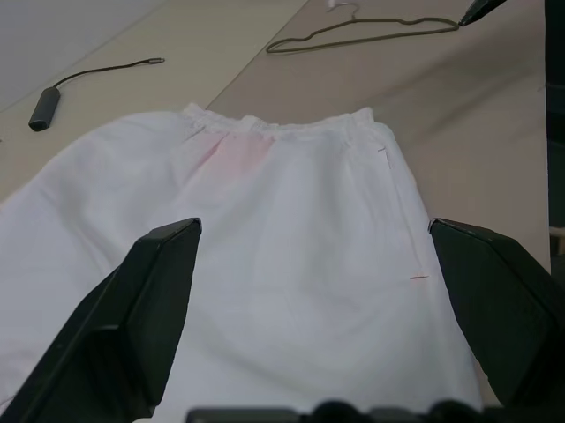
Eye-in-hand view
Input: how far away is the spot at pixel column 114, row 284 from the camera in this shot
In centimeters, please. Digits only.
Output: 6.7
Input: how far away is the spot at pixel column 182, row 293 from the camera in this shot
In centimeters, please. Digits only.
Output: 8.8
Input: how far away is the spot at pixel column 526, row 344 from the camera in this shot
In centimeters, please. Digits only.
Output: 6.5
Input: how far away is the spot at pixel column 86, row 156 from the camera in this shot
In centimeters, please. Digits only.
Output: 41.9
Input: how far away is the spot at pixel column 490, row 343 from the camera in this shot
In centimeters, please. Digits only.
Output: 7.6
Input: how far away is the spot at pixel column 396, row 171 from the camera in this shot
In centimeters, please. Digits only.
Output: 33.2
